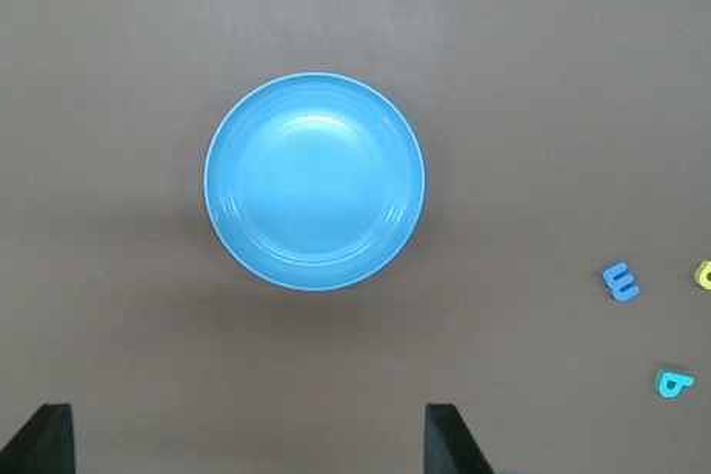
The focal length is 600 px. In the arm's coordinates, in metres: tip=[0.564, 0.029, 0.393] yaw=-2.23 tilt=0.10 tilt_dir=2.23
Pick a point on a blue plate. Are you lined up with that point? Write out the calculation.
Blue plate: pixel (314, 180)
Where the gripper would land: (287, 179)
Error right in the image ≈ 0.025 m
Error up in the image ≈ -0.002 m
Image right, in the arm's axes = (cos(yaw), sin(yaw)) = (cos(-2.23), sin(-2.23)) = (-0.612, -0.790)
Image up, in the arm's axes = (-sin(yaw), cos(yaw)) = (0.790, -0.612)
Move = error right × image right + error up × image up = 0.025 × (-0.612, -0.790) + (-0.002) × (0.790, -0.612) = (-0.017, -0.019) m
Target = tip + move = (0.564, 0.029) + (-0.017, -0.019) = (0.547, 0.010) m
Length of the move = √((-0.017)² + (-0.019)²) = 0.025 m
Lined up (within 0.02 m)? 0.025 ≥ 0.02, so no
